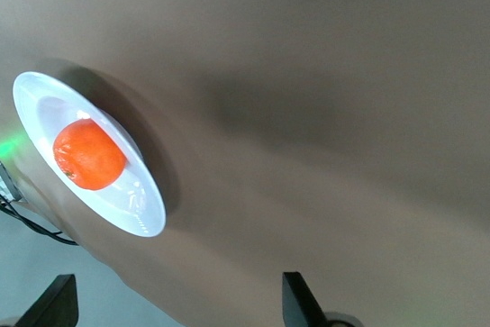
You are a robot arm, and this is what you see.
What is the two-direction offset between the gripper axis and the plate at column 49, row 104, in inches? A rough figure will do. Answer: 6 inches to the left and 3 inches up
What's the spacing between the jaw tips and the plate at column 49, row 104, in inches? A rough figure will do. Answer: ~11 inches
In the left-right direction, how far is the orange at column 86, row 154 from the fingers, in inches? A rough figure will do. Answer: 4 inches to the left
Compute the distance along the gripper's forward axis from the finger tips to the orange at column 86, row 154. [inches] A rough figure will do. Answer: ~7 inches
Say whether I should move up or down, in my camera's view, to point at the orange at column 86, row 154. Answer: up
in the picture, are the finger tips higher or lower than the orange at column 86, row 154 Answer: lower
